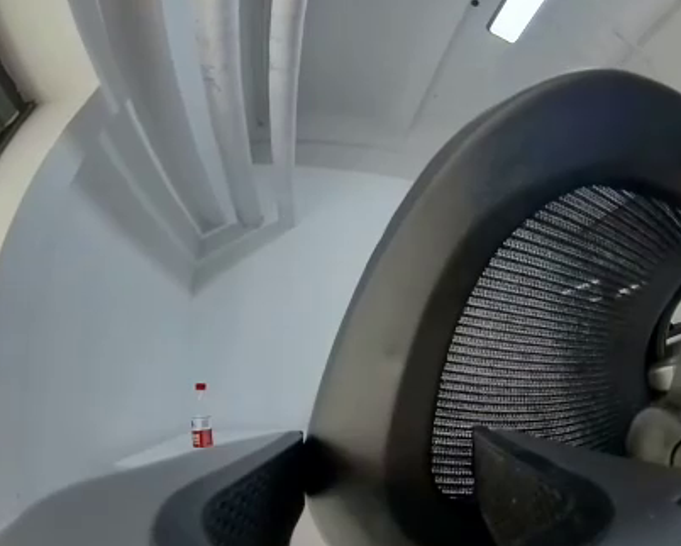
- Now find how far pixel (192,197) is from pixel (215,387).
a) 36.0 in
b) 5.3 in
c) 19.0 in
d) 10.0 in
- a
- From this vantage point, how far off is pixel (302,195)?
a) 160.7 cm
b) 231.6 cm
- a
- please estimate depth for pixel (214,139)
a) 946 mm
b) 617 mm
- a
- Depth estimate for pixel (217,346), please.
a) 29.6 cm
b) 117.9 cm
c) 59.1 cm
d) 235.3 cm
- b
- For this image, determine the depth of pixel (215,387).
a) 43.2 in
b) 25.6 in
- a
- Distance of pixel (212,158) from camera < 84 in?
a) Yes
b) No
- a
